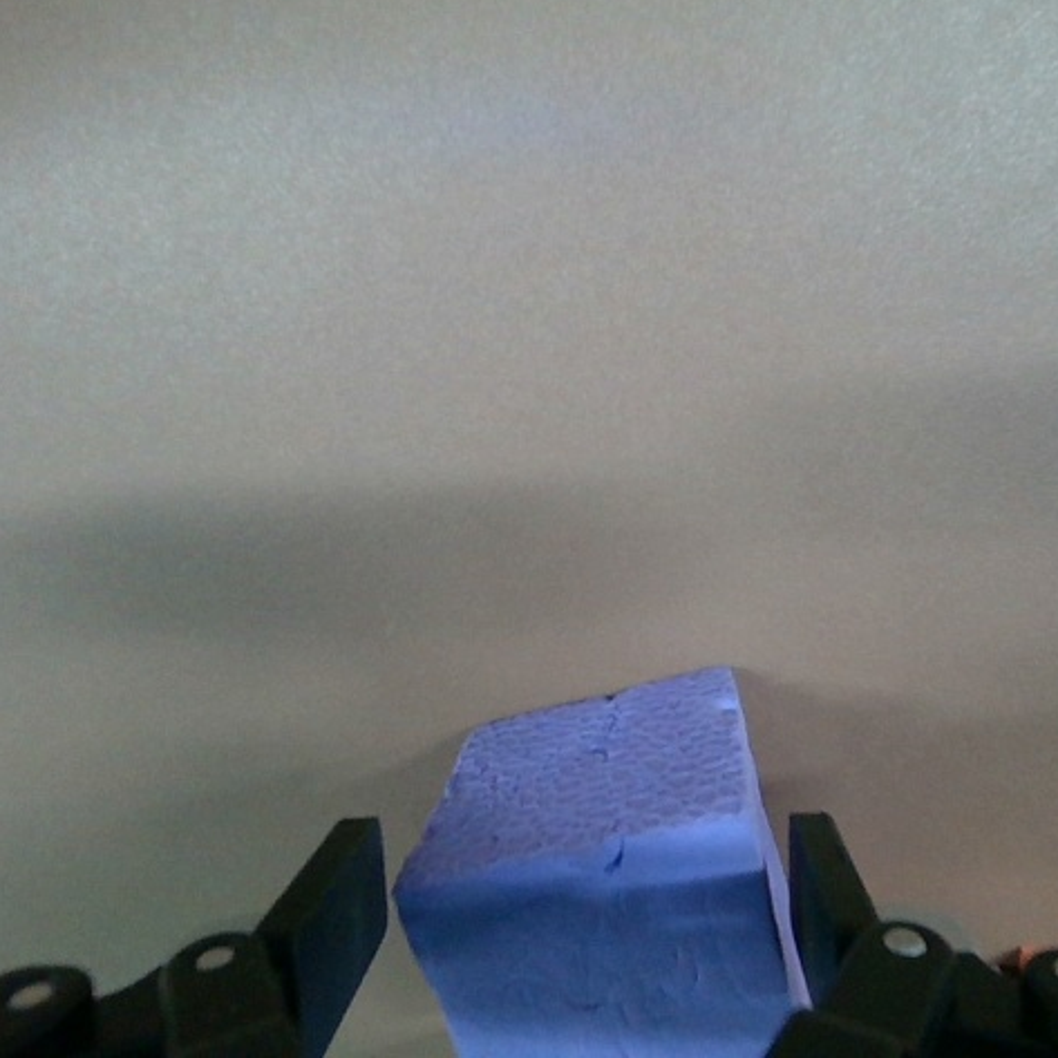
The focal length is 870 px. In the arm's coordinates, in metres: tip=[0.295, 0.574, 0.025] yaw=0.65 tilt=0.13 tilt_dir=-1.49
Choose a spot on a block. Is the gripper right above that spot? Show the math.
Block: pixel (591, 891)
Going straight down, the gripper lands at: (588, 839)
Error right in the image ≈ 0.004 m
Error up in the image ≈ 0.008 m, ignoring height (the point only appears below the landing spot because of the viewpoint)
Image right, in the arm's axes = (cos(yaw), sin(yaw)) = (cos(0.65), sin(0.65)) = (0.796, 0.605)
Image up, in the arm's axes = (-sin(yaw), cos(yaw)) = (-0.605, 0.796)
Move = error right × image right + error up × image up = 0.004 × (0.796, 0.605) + 0.008 × (-0.605, 0.796) = (-0.002, 0.009) m
Goal = tip + move = (0.295, 0.574) + (-0.002, 0.009) = (0.293, 0.583) m
Length of the move = √((-0.002)² + 0.009²) = 0.009 m
Lined up (within 0.02 m)? 0.009 < 0.02, so yes
